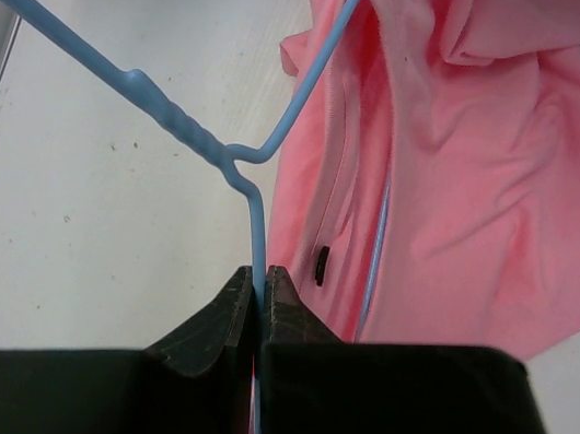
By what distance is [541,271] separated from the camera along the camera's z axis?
10.68 inches

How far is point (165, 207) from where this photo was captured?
39.1cm

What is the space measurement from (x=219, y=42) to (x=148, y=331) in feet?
0.89

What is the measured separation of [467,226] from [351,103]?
10.9 cm

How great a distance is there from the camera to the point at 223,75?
38.2 cm

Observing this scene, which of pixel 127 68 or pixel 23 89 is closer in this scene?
pixel 127 68

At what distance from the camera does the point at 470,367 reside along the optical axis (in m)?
0.03

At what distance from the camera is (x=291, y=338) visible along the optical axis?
8.3 centimetres

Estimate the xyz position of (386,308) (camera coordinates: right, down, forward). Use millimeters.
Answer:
(62, 59, 277)

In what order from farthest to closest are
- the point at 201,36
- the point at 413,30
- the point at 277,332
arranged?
the point at 201,36, the point at 413,30, the point at 277,332

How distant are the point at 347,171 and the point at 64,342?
1.099 feet

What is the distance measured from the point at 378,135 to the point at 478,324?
14.0 cm

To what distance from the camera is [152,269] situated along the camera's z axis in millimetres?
390

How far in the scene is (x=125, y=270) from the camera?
1.311 ft

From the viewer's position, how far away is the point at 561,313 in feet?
0.89

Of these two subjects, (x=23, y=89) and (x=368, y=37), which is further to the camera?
(x=23, y=89)

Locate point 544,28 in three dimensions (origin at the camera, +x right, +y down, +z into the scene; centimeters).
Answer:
(15.4, -11.4, 26.5)

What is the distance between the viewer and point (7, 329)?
440 millimetres

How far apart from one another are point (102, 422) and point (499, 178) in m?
0.29

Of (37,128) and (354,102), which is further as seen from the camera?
(37,128)

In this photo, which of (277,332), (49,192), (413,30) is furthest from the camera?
(49,192)

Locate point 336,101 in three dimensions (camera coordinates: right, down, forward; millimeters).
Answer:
(28, -71, 263)

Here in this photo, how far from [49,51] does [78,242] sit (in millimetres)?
208
